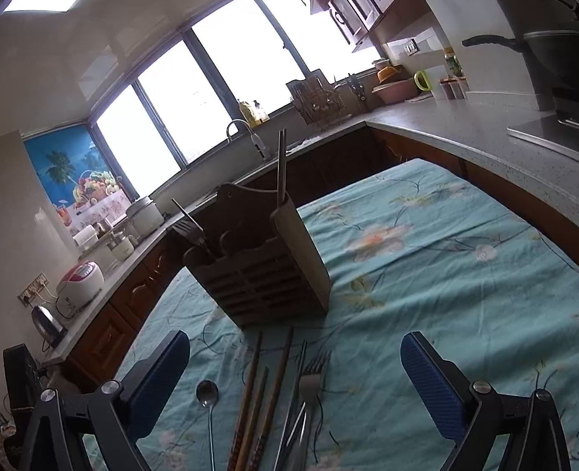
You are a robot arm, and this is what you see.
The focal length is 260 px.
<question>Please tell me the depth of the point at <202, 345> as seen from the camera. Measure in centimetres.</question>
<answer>36.4 cm</answer>
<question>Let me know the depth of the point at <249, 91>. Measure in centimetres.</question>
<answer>186.0 cm</answer>
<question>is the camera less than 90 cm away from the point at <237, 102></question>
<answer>No</answer>
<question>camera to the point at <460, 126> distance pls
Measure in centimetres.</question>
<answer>48.3 cm</answer>
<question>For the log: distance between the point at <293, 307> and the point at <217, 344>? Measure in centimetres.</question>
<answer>14.0 cm</answer>
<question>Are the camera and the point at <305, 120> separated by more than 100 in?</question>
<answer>No</answer>
